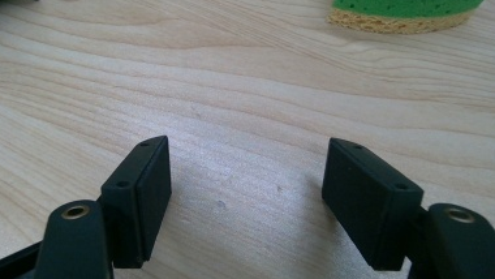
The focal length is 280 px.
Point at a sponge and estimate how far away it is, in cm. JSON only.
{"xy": [378, 12], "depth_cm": 14.4}
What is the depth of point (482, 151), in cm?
11.8
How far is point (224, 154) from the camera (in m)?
0.116
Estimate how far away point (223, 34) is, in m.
0.151
